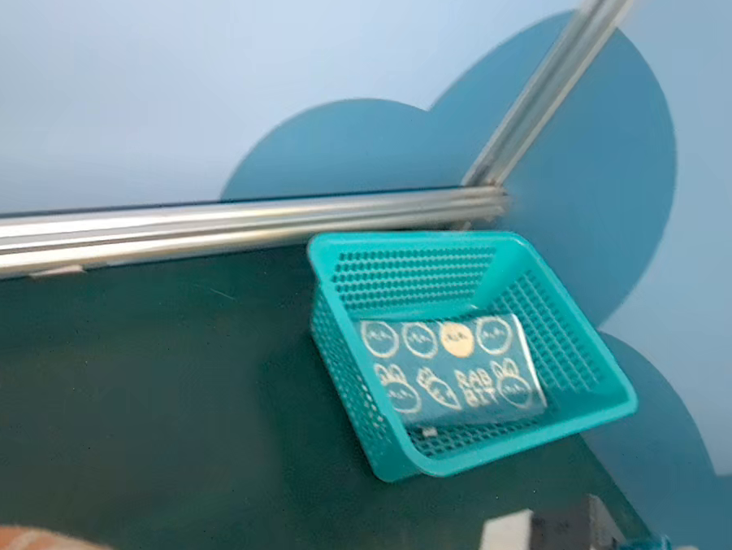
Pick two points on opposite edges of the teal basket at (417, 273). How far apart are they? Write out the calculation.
Real span ~ 24.2 cm
Opposite edges: (429, 232), (504, 456)
Apparent span = sqrt((504 - 429)**2 + (456 - 232)**2) = 236 px
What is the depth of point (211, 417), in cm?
50.5
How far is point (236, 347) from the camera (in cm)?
55.9
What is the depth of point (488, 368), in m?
0.655
